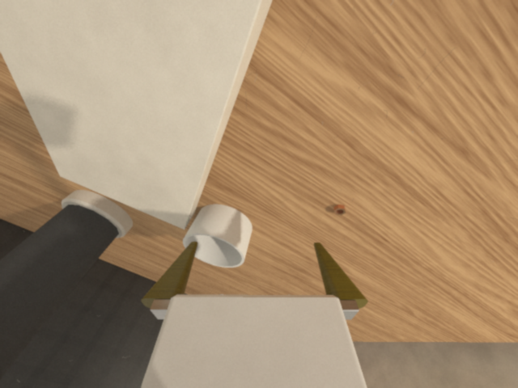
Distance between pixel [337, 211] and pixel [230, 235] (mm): 110
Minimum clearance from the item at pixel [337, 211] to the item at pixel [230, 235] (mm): 97
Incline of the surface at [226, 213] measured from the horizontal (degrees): 89
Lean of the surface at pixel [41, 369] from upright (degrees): 0
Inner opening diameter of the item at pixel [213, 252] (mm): 67
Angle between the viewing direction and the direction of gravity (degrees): 46
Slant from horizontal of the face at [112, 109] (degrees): 0
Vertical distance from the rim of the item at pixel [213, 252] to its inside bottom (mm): 38
